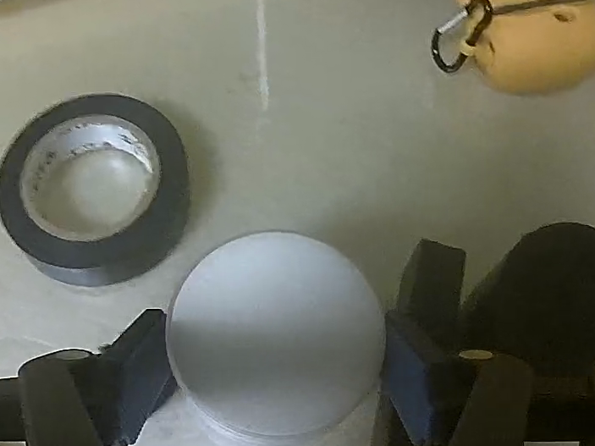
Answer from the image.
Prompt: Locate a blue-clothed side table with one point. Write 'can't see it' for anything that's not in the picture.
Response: can't see it

